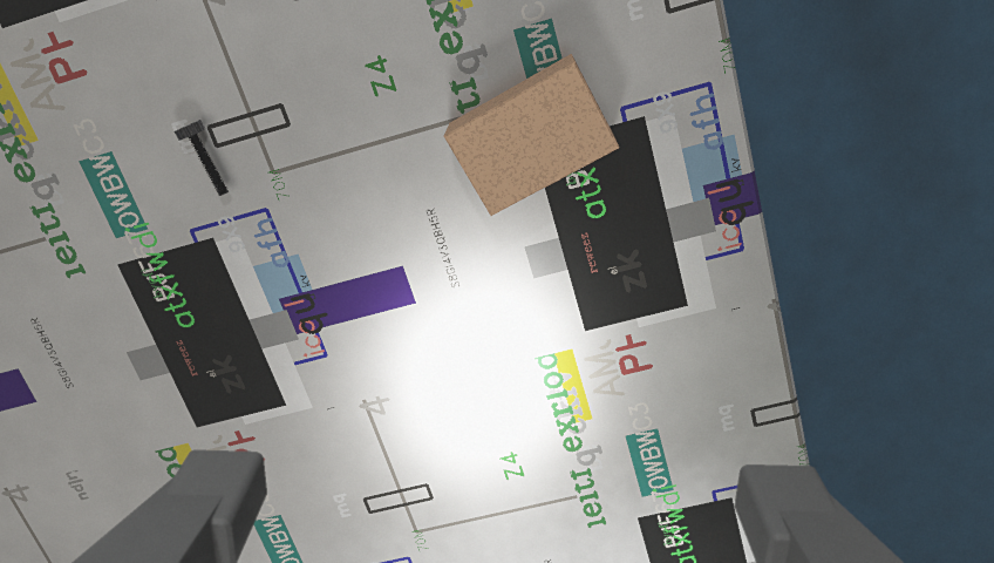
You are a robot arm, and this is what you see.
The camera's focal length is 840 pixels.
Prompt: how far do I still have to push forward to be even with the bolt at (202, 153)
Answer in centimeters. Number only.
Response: 32.1

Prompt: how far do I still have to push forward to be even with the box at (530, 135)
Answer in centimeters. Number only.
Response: 29.4

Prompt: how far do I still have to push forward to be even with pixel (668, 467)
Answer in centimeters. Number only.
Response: 32.3

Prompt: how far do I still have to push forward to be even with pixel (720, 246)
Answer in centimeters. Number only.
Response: 32.5

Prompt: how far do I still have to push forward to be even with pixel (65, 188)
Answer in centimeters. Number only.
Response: 33.1

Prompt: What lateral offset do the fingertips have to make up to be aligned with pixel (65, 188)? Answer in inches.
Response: left: 9.3

